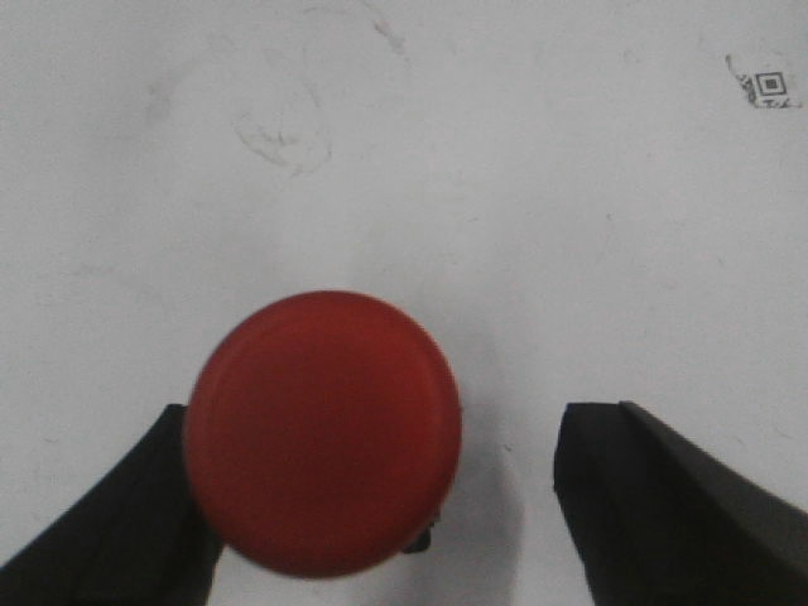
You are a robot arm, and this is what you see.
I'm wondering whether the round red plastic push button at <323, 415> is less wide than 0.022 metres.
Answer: No.
